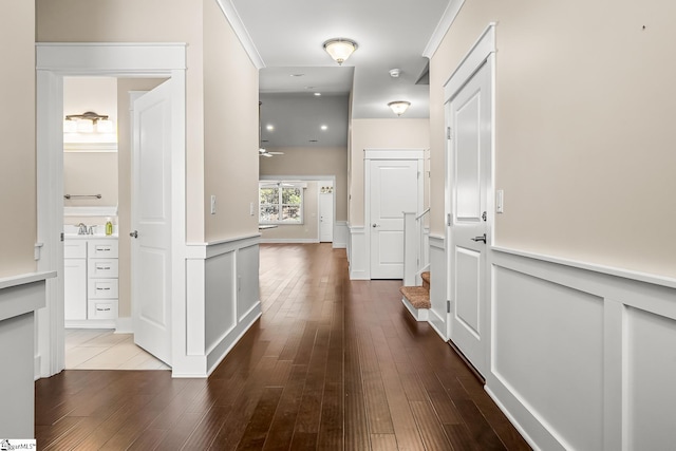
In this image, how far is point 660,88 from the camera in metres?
1.09

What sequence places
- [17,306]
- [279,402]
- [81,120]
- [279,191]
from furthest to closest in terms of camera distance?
[279,191]
[81,120]
[279,402]
[17,306]

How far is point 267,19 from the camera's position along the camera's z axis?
3.32 m

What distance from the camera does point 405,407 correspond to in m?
2.18

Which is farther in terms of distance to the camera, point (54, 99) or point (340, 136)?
point (340, 136)

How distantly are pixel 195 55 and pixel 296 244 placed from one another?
12.0m

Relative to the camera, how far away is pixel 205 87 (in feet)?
8.77

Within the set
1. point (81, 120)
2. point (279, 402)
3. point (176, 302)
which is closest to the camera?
point (279, 402)

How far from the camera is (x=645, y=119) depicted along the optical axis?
1.15 meters

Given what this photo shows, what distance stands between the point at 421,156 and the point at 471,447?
5310 mm

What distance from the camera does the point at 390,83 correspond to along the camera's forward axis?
5023mm

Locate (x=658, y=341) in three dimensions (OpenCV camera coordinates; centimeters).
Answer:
(87, 31, 111)

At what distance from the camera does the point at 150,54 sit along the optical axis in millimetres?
2646

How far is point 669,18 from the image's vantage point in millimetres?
1065

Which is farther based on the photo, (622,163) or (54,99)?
(54,99)

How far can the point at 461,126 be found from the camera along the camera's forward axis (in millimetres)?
3051

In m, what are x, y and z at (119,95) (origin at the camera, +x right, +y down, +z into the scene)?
(-1.92, -1.14, 3.60)

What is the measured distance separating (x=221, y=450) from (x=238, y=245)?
186 centimetres

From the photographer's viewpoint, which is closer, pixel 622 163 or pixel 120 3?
pixel 622 163

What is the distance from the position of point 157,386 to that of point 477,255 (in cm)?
215

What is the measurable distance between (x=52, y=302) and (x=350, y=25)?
3040mm

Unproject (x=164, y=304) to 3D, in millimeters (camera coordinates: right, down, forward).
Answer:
(-1223, 558, 2885)

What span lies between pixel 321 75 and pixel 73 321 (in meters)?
4.38
